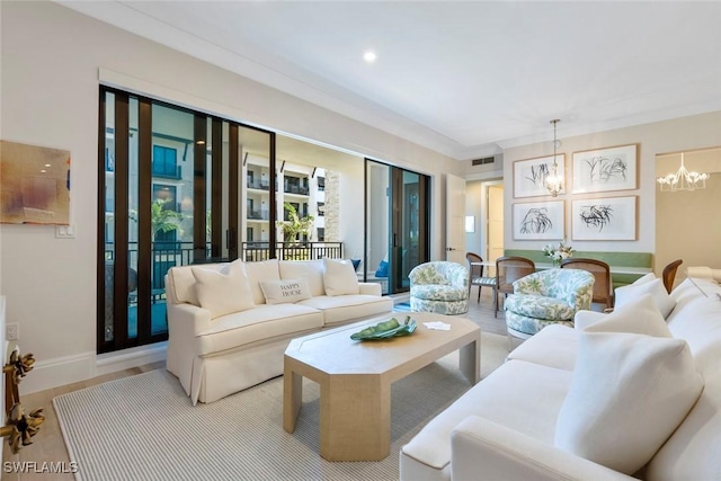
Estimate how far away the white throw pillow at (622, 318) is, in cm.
132.8
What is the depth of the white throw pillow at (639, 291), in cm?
198.3
